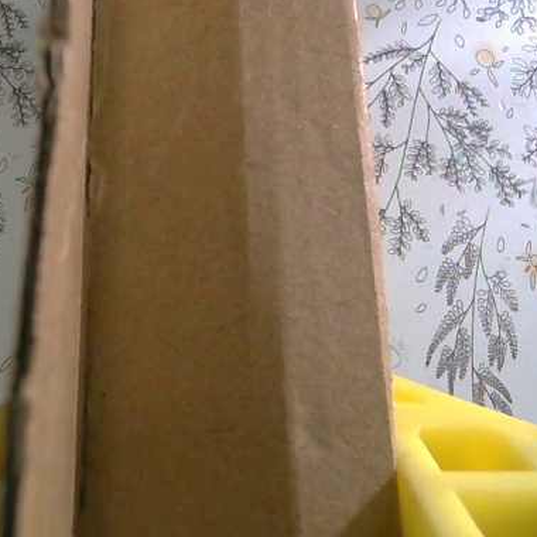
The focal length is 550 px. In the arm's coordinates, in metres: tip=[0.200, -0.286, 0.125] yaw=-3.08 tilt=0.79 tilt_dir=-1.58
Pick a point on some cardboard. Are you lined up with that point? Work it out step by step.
Cardboard: pixel (236, 402)
Where the gripper would land if lowered straight down: (231, 400)
Error right in the picture ≈ -0.002 m
Error up in the picture ≈ 0.000 m
Picture right, in the arm's axes = (cos(yaw), sin(yaw)) = (cos(-3.08), sin(-3.08)) = (-0.998, -0.062)
Picture up, in the arm's axes = (-sin(yaw), cos(yaw)) = (0.062, -0.998)
Move = error right × picture right + error up × picture up = -0.002 × (-0.998, -0.062) + 0.000 × (0.062, -0.998) = (0.002, 0.000) m
Target = tip + move = (0.200, -0.286) + (0.002, 0.000) = (0.202, -0.286) m
Distance to move = √(0.002² + 0.000²) = 0.002 m
Lined up (within 0.02 m)? 0.002 < 0.02, so yes
